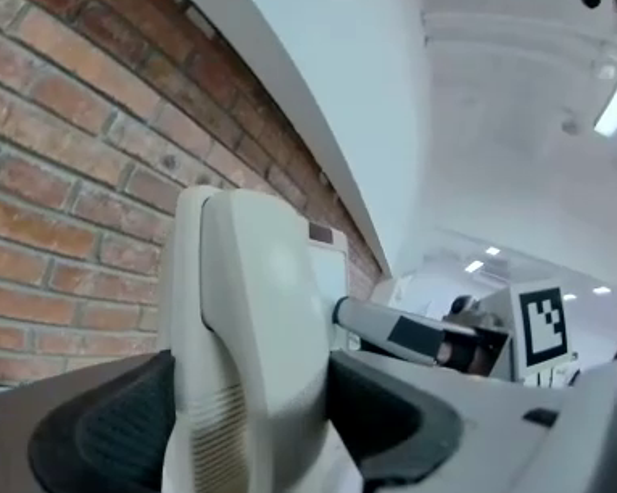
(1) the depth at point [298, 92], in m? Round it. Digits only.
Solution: 0.43
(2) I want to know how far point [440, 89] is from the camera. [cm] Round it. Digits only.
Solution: 209
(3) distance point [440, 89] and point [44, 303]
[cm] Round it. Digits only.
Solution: 301
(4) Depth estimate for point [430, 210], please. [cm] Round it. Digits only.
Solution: 283
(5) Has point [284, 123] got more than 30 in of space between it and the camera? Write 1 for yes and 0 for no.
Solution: 0
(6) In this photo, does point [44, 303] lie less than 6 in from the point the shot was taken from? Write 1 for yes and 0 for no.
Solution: 0
